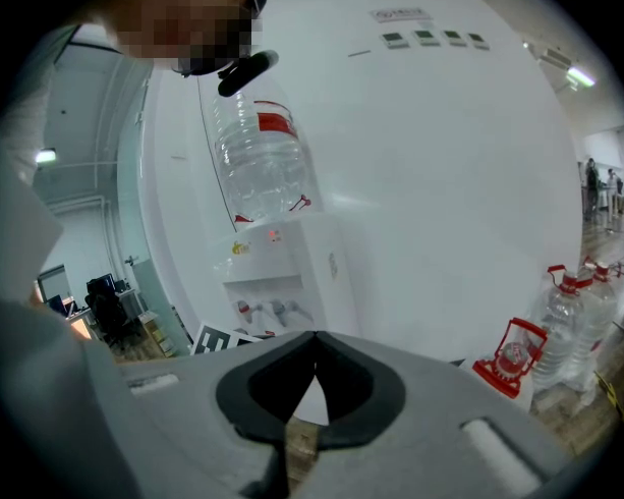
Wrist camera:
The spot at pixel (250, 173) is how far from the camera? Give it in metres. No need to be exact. 0.33 m.
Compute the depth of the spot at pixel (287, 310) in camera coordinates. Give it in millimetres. It's 347 mm away.
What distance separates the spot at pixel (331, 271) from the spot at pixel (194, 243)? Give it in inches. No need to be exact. roughly 31 in
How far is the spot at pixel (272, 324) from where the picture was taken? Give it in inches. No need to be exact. It's roughly 15 in from the lens.
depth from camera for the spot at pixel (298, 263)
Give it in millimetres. The spot at pixel (298, 263) sits about 270 mm away.
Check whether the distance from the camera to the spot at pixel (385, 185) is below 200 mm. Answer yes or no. no
